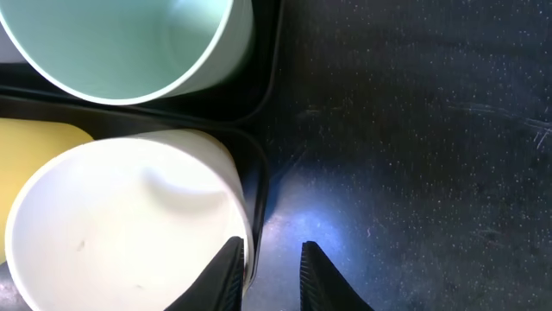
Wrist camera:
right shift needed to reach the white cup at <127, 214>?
No.
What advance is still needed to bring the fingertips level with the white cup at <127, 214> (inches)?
0.8 inches.
